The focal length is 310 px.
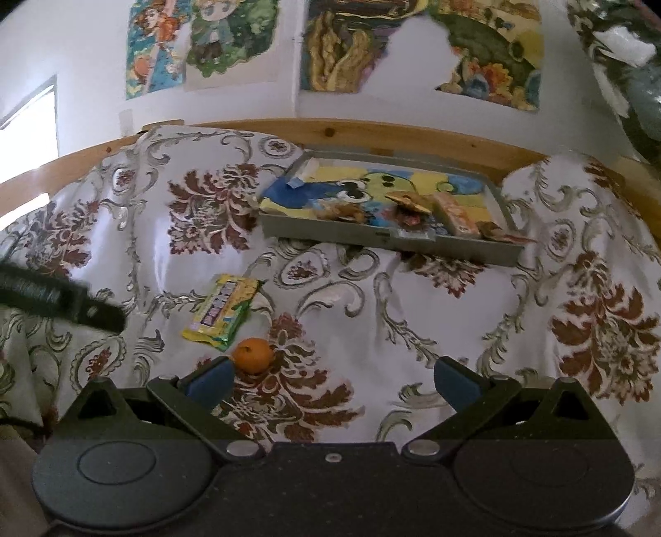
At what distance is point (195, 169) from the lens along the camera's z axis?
44.0 cm

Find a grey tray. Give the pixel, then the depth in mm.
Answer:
[331,234], 395 mm

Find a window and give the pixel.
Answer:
(29,120)

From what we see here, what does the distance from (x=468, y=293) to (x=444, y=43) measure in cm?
53.8

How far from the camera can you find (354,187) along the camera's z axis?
1.719 ft

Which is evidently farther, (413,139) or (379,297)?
(413,139)

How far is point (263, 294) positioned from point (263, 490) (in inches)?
12.61

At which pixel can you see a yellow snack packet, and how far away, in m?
(223, 312), 0.332 m

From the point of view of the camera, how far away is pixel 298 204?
472 mm

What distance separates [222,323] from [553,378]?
13.36 inches

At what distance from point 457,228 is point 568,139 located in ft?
1.586

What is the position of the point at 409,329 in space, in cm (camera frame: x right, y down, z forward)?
(8.3, 4.9, 33.2)

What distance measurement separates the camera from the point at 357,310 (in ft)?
1.093

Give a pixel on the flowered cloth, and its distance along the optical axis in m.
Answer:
(475, 331), 0.325 m

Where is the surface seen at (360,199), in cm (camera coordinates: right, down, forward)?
(4.2, -14.1, 49.1)

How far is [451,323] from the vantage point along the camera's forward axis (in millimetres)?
331

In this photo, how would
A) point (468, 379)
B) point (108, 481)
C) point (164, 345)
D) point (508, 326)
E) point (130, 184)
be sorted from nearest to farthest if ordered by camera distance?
point (108, 481), point (468, 379), point (164, 345), point (508, 326), point (130, 184)

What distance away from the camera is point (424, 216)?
392 millimetres

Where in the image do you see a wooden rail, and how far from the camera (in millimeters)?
(413, 136), 539 millimeters

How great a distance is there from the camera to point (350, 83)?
0.560m

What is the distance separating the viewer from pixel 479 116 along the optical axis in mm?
538

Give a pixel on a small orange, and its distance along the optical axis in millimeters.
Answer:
[253, 355], 285 millimeters

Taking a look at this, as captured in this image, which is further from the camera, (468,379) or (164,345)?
(164,345)
